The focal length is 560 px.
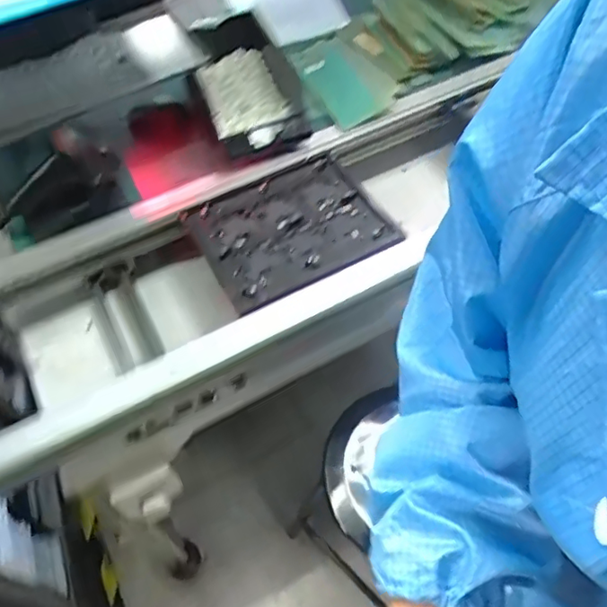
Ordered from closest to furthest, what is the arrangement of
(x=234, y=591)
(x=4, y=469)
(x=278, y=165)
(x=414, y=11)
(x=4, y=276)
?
(x=4, y=469) → (x=4, y=276) → (x=278, y=165) → (x=414, y=11) → (x=234, y=591)

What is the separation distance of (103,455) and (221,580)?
0.656 metres

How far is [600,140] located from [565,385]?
117 millimetres

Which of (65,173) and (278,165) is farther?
(278,165)

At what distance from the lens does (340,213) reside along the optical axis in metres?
0.832

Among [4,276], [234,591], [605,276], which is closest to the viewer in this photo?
[605,276]

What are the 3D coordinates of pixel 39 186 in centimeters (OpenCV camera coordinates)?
(-36.6, -16.2, 77.6)

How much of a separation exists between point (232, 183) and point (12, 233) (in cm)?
33.0

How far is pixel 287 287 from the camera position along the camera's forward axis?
2.466 ft

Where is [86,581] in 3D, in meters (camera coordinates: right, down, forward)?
(-0.474, 0.608, 1.225)

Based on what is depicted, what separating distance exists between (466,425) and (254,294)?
1.444 ft

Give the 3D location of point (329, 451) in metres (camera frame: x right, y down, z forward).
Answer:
(0.044, 0.253, 0.959)

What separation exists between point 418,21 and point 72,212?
0.684 metres

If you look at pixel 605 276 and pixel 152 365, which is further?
pixel 152 365

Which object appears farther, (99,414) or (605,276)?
(99,414)

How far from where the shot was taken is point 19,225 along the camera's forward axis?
0.808 meters

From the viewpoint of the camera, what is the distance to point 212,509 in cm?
127.3

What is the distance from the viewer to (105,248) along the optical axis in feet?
2.772

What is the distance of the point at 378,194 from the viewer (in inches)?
39.52

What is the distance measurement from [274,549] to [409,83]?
3.351 feet

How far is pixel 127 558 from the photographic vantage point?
3.903 feet

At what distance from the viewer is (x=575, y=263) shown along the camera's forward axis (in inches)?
10.41

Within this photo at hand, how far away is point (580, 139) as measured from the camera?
0.217 metres
